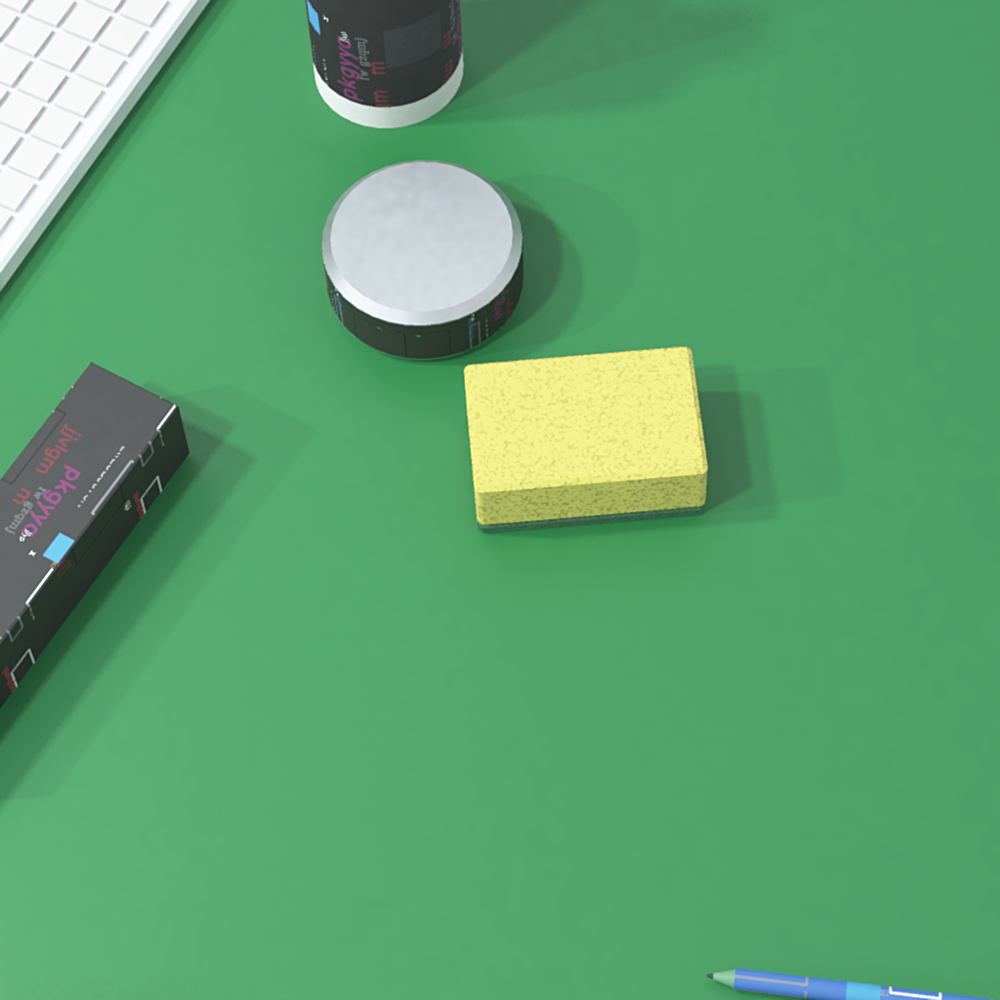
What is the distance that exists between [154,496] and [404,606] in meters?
0.116

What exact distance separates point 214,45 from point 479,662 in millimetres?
339

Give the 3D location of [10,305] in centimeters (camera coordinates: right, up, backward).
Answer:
(-21.2, 8.4, -125.0)

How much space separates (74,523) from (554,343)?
223 mm

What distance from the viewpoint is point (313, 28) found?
1260mm

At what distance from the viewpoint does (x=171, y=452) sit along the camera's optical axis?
1.192 m

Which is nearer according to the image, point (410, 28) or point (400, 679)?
point (400, 679)

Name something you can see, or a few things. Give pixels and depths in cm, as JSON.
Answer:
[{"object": "can", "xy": [423, 259], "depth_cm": 121.4}]

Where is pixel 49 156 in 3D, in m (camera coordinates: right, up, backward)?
(-0.198, 0.151, -1.269)

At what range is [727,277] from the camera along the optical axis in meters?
1.248

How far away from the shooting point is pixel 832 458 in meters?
1.201

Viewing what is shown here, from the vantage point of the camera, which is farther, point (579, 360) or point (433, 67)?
point (433, 67)

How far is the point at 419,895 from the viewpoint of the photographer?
3.639ft

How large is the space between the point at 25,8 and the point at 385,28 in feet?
0.613

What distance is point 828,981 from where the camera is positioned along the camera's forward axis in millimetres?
1080

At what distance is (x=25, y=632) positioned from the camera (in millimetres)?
1142

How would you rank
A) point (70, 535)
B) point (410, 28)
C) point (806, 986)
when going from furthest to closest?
point (410, 28), point (70, 535), point (806, 986)

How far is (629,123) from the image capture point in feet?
4.233
